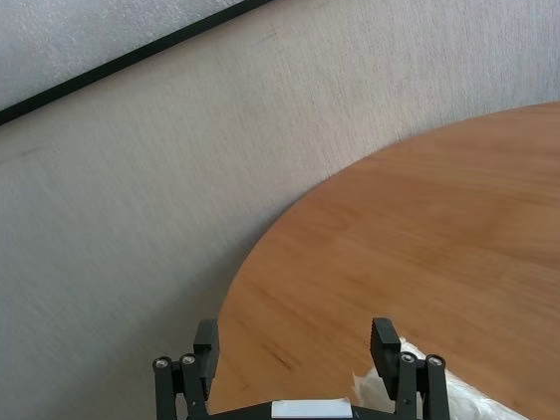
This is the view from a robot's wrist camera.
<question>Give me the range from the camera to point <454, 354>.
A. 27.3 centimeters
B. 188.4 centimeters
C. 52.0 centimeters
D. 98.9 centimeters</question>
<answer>A</answer>
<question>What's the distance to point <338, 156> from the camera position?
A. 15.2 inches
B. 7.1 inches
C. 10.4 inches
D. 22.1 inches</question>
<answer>D</answer>
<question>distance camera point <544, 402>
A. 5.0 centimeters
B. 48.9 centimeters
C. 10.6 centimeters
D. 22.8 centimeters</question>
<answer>D</answer>
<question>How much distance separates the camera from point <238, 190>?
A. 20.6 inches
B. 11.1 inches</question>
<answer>A</answer>
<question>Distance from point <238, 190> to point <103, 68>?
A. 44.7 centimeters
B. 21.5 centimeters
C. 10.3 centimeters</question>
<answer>B</answer>
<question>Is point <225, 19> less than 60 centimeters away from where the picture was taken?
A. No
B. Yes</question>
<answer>B</answer>
